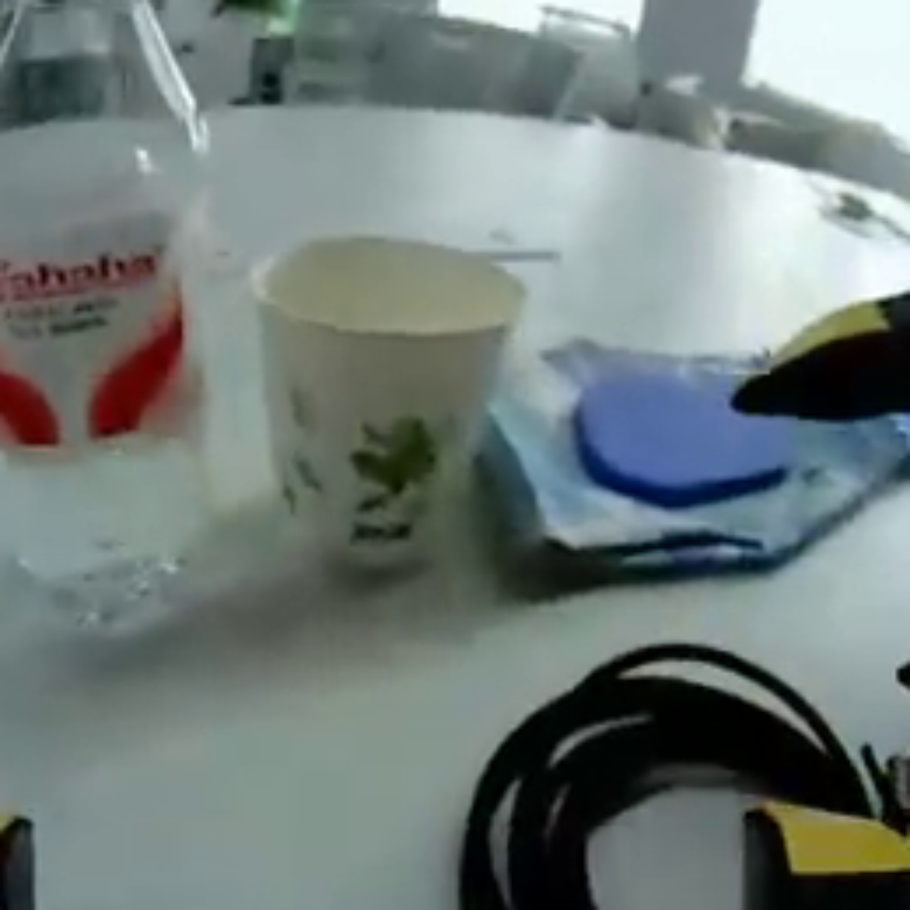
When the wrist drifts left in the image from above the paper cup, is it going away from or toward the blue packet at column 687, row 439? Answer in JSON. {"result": "away from"}
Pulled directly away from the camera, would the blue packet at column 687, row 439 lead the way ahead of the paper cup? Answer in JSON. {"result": "yes"}
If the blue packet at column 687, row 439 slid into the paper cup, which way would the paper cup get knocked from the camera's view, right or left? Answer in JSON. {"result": "left"}
